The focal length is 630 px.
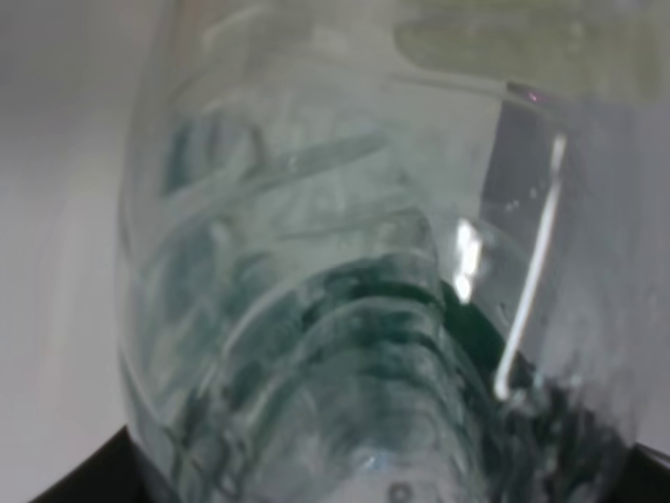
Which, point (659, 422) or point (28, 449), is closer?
point (28, 449)

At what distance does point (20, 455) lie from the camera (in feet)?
0.614

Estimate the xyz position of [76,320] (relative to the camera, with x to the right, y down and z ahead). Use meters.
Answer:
(-0.077, 0.020, 0.193)

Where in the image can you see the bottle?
[335,294]

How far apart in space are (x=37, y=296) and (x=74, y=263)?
0.045 ft

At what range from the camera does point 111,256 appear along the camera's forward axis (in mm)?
198

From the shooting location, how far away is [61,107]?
0.177 metres

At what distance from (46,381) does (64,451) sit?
0.083ft

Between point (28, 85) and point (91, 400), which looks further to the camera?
point (91, 400)

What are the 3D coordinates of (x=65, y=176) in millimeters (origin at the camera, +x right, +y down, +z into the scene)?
(-76, -23, 182)

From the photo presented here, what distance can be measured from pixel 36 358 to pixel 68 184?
0.051m

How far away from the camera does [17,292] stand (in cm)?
17.7

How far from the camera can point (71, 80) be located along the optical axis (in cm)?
17.8

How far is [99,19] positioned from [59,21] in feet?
0.043

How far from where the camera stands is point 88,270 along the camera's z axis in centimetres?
19.2

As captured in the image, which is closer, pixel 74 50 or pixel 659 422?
pixel 74 50

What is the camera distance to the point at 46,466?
195 mm

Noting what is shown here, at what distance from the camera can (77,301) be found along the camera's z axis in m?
0.191
